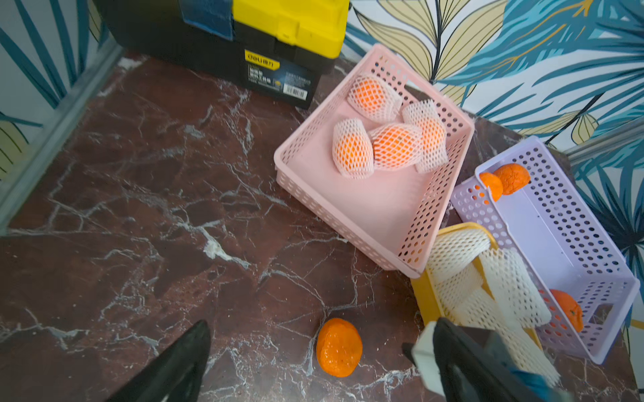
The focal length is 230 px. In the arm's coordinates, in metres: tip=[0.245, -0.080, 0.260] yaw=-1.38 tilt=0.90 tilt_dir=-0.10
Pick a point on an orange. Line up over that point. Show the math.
Orange: pixel (338, 350)
Where the gripper would land: (260, 305)
Error right in the picture: about 0.097 m
Error up in the picture: about -0.050 m
Picture right, in the arm's axes = (cos(yaw), sin(yaw)) = (cos(-1.38), sin(-1.38)) = (0.190, -0.982)
Picture up, in the arm's axes = (-sin(yaw), cos(yaw)) = (0.982, 0.190)
Move = error right * picture right + error up * picture up = 0.097 * (0.190, -0.982) + (-0.050) * (0.982, 0.190) = (-0.031, -0.105) m
Goal = tip + move = (0.245, -0.080) + (-0.031, -0.105) = (0.214, -0.185) m
Length of the move = sqrt((-0.031)^2 + (-0.105)^2) = 0.109 m
Lined up before moving (within 0.02 m)? 0.109 >= 0.02, so no
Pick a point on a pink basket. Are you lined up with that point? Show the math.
Pink basket: pixel (385, 211)
Where the gripper would land: (260, 305)
Error right in the picture: about 0.214 m
Error up in the picture: about 0.147 m
Picture right, in the arm's axes = (cos(yaw), sin(yaw)) = (cos(-1.38), sin(-1.38)) = (0.190, -0.982)
Picture up, in the arm's axes = (-sin(yaw), cos(yaw)) = (0.982, 0.190)
Move = error right * picture right + error up * picture up = 0.214 * (0.190, -0.982) + 0.147 * (0.982, 0.190) = (0.185, -0.182) m
Goal = tip + move = (0.245, -0.080) + (0.185, -0.182) = (0.430, -0.262) m
Length of the move = sqrt(0.185^2 + (-0.182)^2) = 0.260 m
Lined up (within 0.02 m)? 0.260 >= 0.02, so no
